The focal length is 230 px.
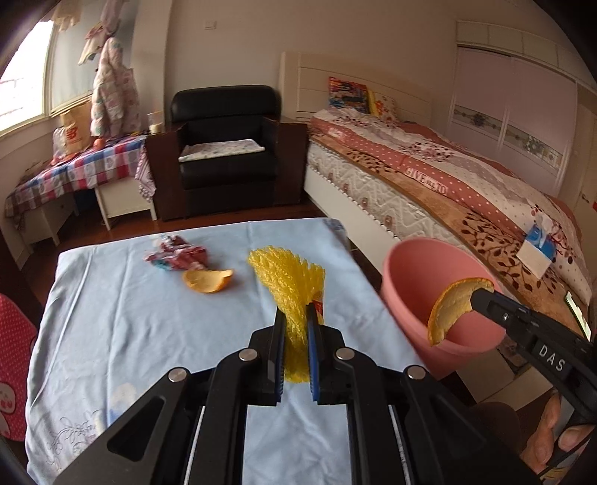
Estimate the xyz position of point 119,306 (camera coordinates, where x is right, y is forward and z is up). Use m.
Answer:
(-0.239, 0.235, -0.072)

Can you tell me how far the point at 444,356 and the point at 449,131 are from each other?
331.2 centimetres

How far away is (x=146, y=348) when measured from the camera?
202 millimetres

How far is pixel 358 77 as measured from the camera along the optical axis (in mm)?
1542

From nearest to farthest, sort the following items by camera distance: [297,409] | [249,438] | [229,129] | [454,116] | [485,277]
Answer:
[249,438] → [297,409] → [485,277] → [229,129] → [454,116]

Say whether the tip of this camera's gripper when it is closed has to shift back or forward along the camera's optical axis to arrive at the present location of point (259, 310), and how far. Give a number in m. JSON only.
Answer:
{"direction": "forward", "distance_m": 0.136}

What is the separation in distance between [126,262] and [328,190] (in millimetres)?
1048

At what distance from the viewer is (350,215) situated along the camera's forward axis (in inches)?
41.16

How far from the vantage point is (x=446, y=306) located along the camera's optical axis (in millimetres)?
152

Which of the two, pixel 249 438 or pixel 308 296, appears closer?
pixel 308 296

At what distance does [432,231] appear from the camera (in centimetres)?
62.0

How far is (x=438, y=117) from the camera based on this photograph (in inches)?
83.58

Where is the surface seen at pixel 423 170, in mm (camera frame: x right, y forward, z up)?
(429, 660, 281)

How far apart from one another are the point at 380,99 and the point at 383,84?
0.669 ft

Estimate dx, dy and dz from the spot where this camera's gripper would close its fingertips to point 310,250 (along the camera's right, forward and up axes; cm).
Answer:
(2.1, 22.5, 3.8)

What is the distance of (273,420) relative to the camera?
166 mm

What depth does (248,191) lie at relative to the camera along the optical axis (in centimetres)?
130.0

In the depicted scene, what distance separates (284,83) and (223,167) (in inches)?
38.11

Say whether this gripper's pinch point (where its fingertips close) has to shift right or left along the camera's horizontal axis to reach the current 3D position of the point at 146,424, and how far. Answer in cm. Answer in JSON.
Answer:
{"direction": "left", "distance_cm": 4.4}

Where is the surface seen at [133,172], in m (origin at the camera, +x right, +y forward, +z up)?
(-0.913, 0.992, 0.452)

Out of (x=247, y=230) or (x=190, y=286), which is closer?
(x=190, y=286)

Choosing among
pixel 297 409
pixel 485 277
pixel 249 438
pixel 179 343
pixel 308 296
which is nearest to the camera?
pixel 308 296

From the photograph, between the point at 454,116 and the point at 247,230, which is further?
the point at 454,116

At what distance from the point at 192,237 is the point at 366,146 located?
852 mm

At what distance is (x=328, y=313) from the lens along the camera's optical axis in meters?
0.270

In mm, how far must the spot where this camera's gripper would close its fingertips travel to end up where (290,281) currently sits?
23

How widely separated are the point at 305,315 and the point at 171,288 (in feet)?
0.789
